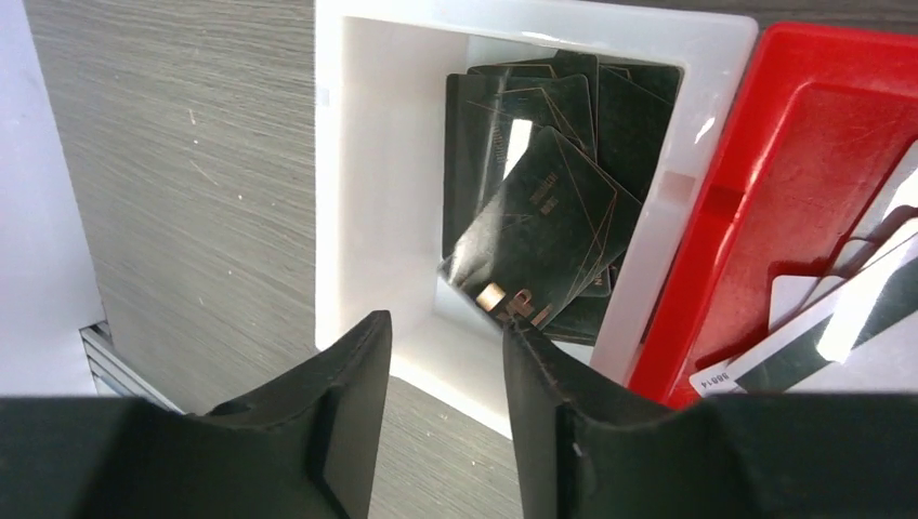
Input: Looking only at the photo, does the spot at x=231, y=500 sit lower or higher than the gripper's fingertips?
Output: lower
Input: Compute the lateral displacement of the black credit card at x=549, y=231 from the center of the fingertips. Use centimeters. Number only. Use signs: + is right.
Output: 4
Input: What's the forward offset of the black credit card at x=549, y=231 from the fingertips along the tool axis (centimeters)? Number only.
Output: 5
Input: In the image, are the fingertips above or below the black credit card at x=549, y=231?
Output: below
